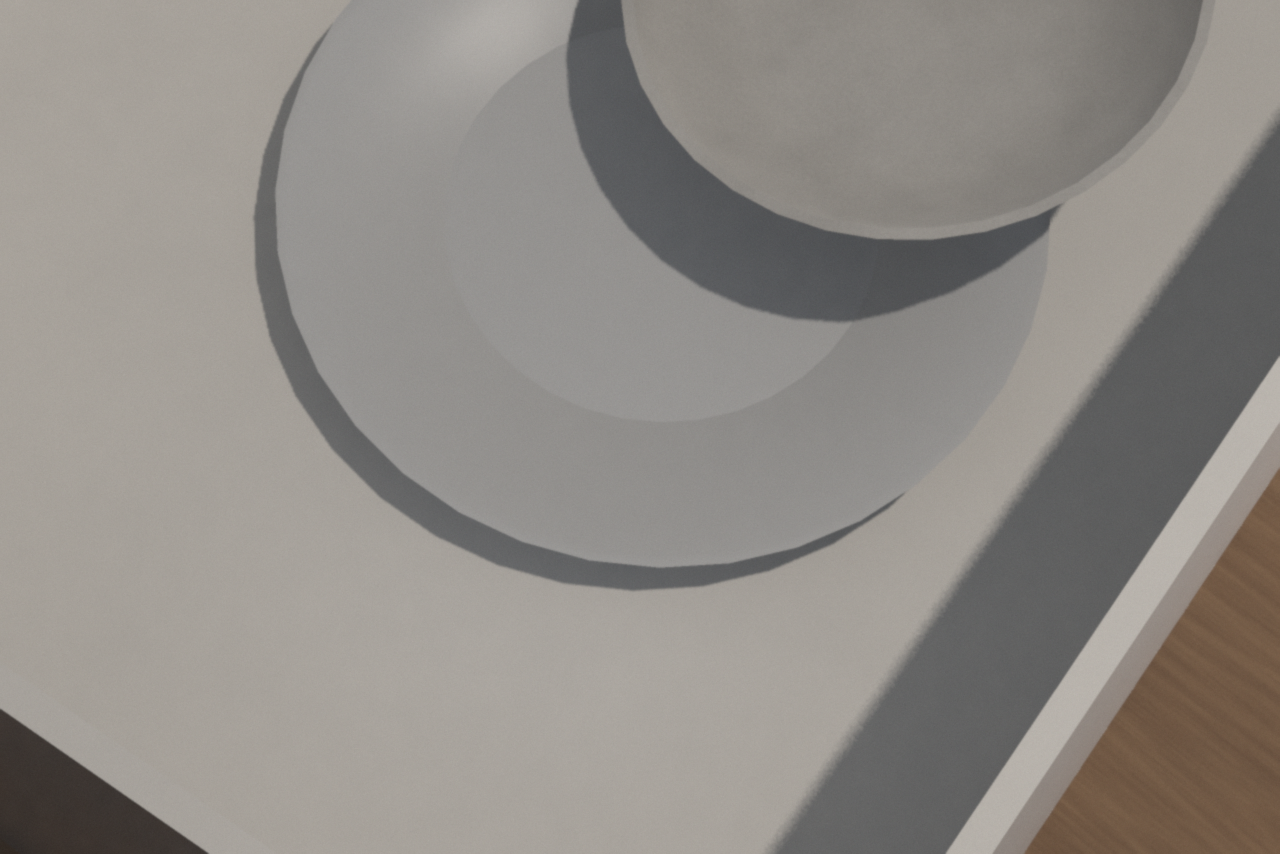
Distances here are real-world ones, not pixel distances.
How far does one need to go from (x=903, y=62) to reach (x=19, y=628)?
260 mm

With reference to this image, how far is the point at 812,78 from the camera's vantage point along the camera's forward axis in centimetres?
89.1

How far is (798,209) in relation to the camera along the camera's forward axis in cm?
84.6

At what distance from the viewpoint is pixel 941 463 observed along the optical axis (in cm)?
87.6

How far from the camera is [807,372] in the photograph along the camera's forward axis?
2.884 ft

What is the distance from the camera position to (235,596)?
859mm

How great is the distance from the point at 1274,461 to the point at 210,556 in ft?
0.84

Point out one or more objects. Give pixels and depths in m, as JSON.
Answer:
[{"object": "plate", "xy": [612, 298], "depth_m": 0.885}]

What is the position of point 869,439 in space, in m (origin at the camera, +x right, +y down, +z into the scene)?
(0.056, 0.003, 0.864)

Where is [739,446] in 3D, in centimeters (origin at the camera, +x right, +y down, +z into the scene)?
(2.4, 0.5, 86.7)

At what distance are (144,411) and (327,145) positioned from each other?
8.1cm

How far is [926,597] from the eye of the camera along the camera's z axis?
0.86m

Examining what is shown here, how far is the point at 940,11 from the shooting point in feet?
2.94

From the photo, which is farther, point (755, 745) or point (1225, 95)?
point (1225, 95)

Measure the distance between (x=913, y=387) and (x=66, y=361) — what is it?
210 mm

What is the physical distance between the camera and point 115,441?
0.87 meters

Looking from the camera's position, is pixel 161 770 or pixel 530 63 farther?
pixel 530 63
